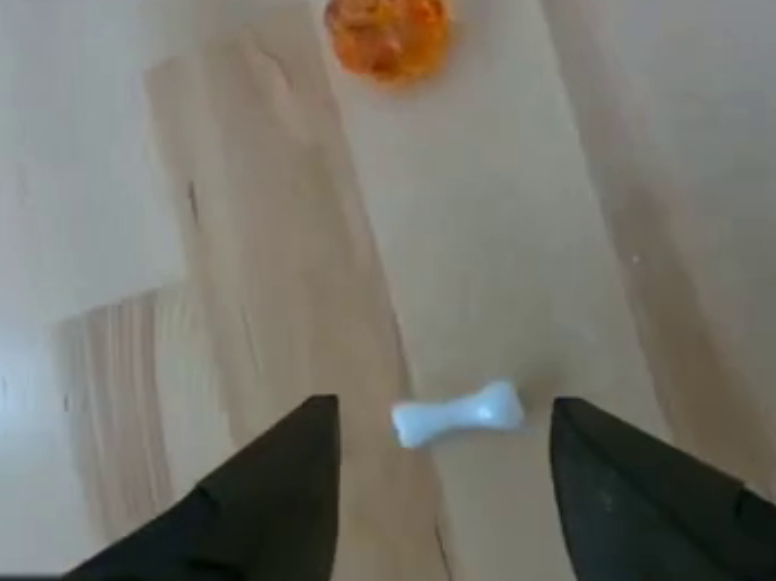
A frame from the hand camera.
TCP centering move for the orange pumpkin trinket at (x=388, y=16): 0.9 centimeters left, 6.0 centimeters up
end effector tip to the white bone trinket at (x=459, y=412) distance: 2.9 centimeters
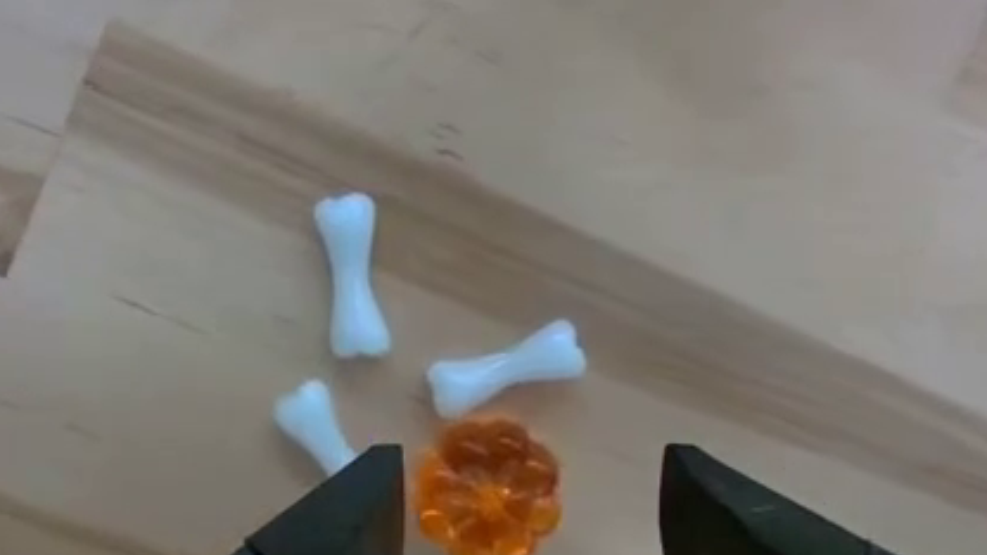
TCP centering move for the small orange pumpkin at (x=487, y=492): 0.8 centimeters left, 0.7 centimeters down
